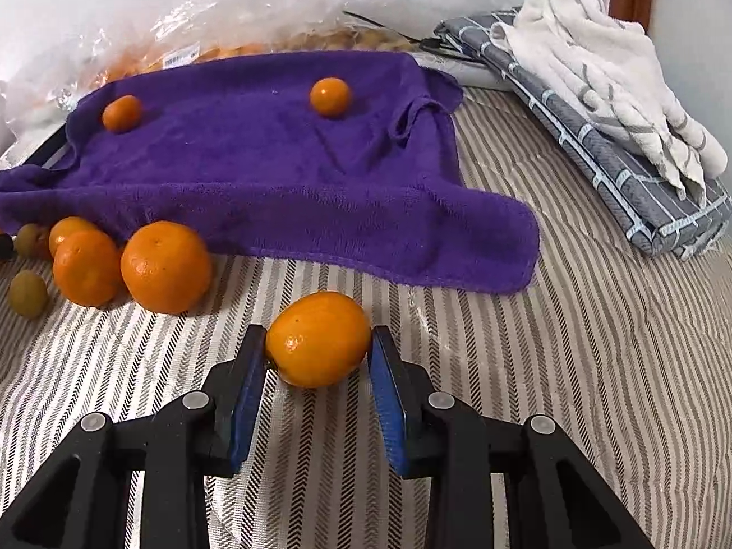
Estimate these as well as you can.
Find the true width of the small orange at (318, 337).
=> Close to 1.3 inches.
In terms of depth, which comes first from the camera: the white towel at (590, 66) or the small orange at (318, 337)?
=> The small orange is closer to the camera.
